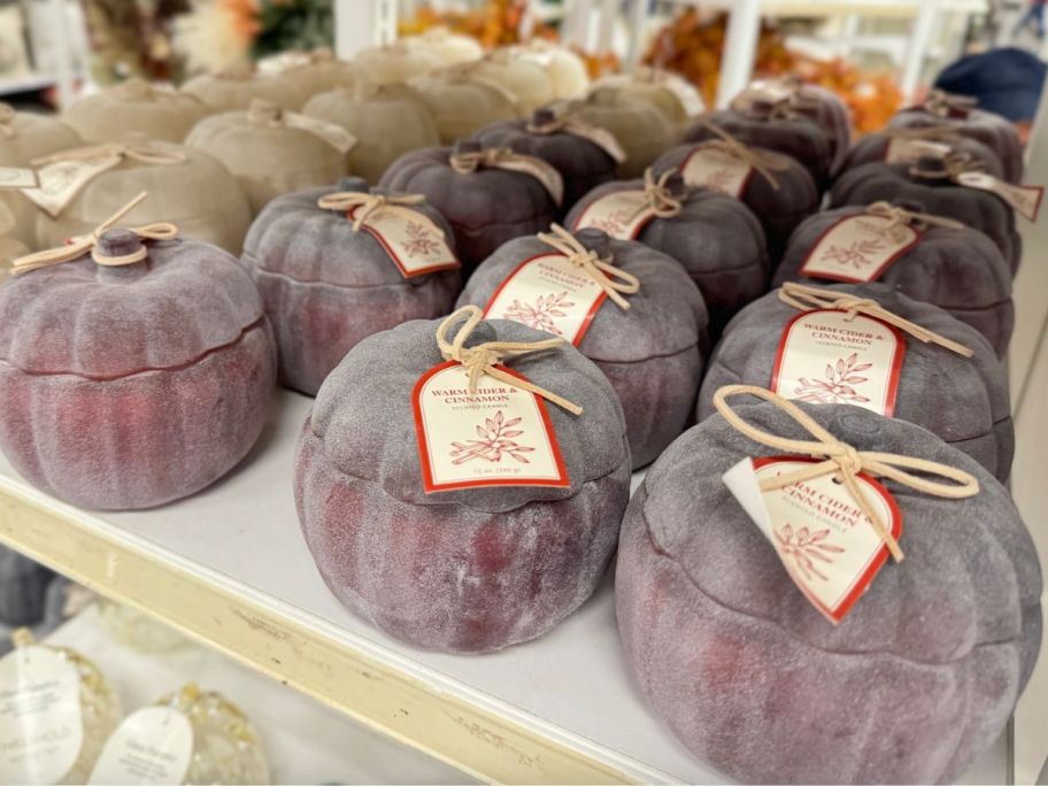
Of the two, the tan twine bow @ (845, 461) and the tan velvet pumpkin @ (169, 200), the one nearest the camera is the tan twine bow.
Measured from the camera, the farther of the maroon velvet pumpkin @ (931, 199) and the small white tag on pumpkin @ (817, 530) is the maroon velvet pumpkin.
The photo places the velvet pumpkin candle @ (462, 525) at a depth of 45.6 cm.
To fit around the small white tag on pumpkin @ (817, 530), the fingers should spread 3.7 cm.
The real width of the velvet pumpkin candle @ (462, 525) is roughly 11.7 cm.
